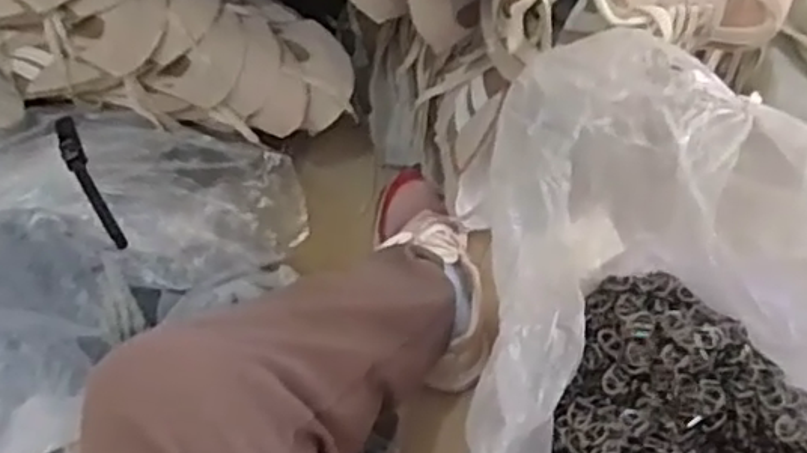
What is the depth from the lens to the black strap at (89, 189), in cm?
74.3
